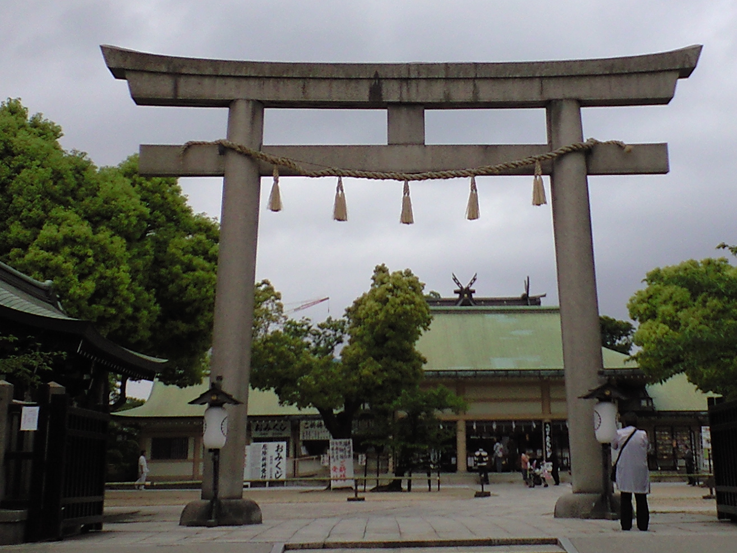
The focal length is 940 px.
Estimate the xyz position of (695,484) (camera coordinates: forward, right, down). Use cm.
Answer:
(2811, 972, 613)

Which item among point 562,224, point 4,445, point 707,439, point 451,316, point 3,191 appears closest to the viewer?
point 4,445

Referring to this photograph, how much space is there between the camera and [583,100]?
13565mm

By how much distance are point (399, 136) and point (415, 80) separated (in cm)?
86

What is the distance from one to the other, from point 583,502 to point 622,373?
46.6 ft

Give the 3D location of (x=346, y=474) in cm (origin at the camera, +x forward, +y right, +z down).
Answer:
(2568, -53, 518)

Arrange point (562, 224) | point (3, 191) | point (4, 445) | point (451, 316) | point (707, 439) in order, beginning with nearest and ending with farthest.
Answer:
point (4, 445)
point (562, 224)
point (3, 191)
point (707, 439)
point (451, 316)

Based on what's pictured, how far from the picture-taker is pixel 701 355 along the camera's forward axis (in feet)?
43.7

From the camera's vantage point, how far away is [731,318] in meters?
17.8

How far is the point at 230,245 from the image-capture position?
13513mm

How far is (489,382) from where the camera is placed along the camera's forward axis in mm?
32383

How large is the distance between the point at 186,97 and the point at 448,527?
7.03m

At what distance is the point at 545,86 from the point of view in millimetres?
13633

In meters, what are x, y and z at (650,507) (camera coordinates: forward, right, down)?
(16.99, 5.03, 4.09)

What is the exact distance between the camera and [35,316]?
14968 millimetres

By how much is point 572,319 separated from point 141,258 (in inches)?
653

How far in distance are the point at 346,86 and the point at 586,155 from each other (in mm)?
3705

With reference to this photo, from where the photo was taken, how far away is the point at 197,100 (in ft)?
45.1

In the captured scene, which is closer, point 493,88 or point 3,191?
point 493,88

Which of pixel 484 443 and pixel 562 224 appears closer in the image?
pixel 562 224

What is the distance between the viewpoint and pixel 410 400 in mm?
25840

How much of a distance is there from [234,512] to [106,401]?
8126 millimetres

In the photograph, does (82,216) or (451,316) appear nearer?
(82,216)
